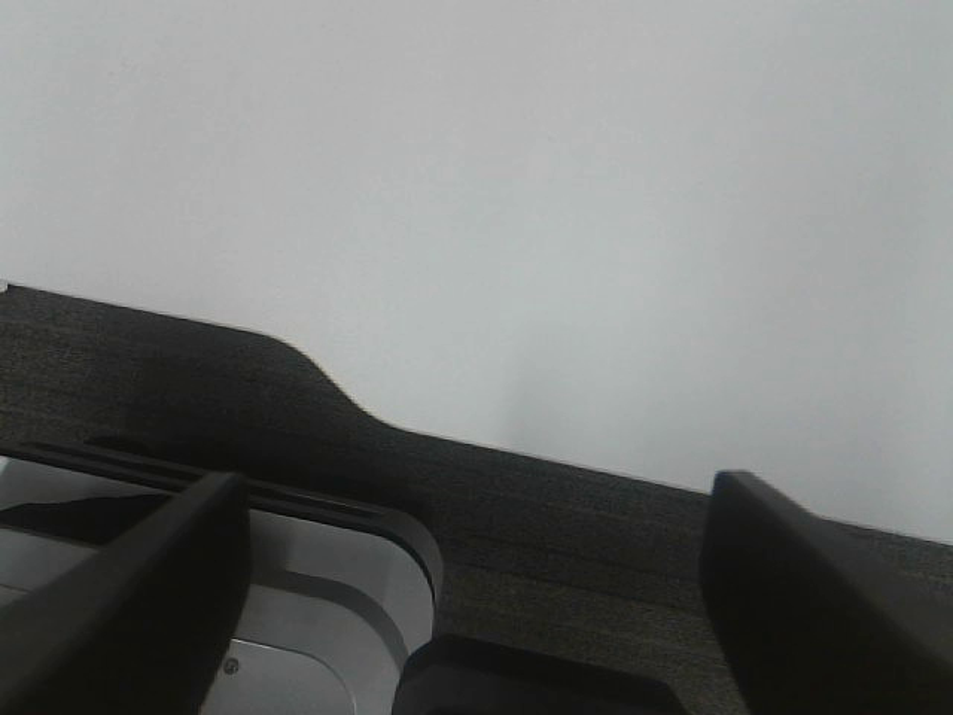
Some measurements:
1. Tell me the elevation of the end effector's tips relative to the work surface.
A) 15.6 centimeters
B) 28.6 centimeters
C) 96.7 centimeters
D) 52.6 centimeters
A)
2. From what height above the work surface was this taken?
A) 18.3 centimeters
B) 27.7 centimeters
B)
